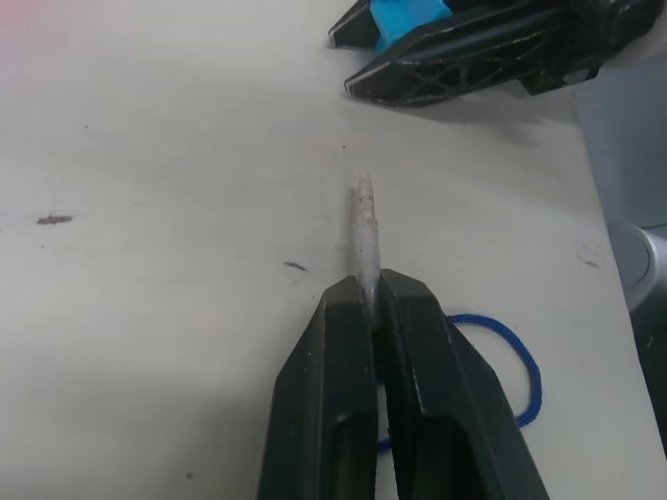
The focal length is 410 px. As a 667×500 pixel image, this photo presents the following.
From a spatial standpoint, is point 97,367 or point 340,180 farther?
point 340,180

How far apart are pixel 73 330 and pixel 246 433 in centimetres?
4.3

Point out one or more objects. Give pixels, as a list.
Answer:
- lace [363, 233]

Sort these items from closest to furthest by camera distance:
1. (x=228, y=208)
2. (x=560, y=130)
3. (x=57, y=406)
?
(x=57, y=406), (x=228, y=208), (x=560, y=130)

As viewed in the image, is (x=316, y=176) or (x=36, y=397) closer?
(x=36, y=397)

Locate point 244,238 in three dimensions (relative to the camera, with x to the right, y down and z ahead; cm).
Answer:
(-2.3, -0.3, 10.6)

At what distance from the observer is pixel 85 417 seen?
0.262 ft

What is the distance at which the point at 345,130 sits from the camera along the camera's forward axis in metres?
0.132

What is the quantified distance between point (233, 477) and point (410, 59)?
0.397ft

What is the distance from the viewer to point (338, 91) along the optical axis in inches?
5.55

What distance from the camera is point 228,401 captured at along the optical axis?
3.40 inches

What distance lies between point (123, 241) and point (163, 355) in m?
0.030

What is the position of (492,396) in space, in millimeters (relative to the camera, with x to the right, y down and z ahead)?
(25, 23, 63)

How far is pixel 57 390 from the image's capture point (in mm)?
81

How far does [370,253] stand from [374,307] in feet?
0.058

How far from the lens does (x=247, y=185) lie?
114 mm

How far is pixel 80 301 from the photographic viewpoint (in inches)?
3.53

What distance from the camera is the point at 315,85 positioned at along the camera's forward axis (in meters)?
0.140
